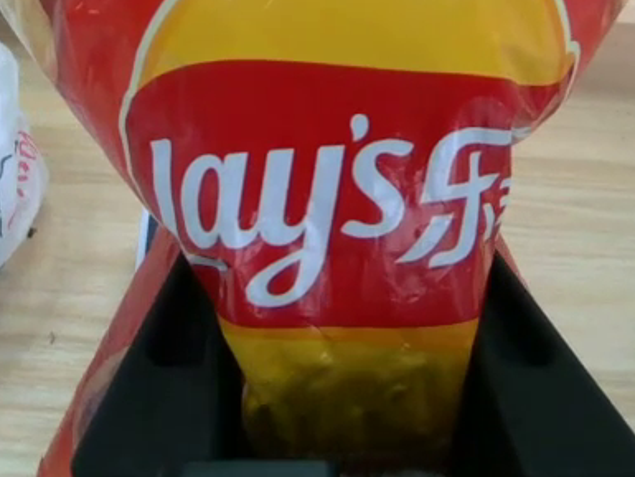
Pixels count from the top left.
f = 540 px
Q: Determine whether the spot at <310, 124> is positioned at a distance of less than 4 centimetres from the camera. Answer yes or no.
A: No.
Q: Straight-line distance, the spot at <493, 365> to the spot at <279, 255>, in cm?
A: 3.7
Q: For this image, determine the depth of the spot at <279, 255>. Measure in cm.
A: 7.1
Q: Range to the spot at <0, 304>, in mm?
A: 236
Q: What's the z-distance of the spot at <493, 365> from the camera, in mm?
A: 82
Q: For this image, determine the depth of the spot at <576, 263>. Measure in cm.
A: 30.2
